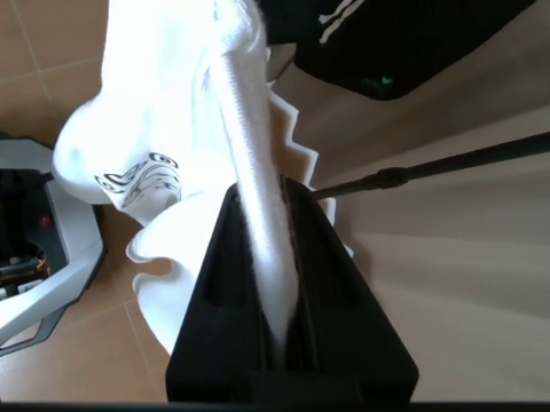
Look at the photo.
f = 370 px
Prompt: Report the depth value at point (x=16, y=327). Use cm. Reply in plain English.
Response: I'd say 82.9 centimeters.

Prompt: Distance of point (x=85, y=215) from the lens? Use cm. Reply in plain English.
Response: 93.8 centimeters, roughly.

Prompt: What's the z-distance of point (x=20, y=299) from the camera? Use cm. Reply in plain English.
Response: About 84.4 centimeters from the camera.

Prompt: Less than 300 centimeters from the camera: is that where point (x=22, y=365) is?
Response: yep

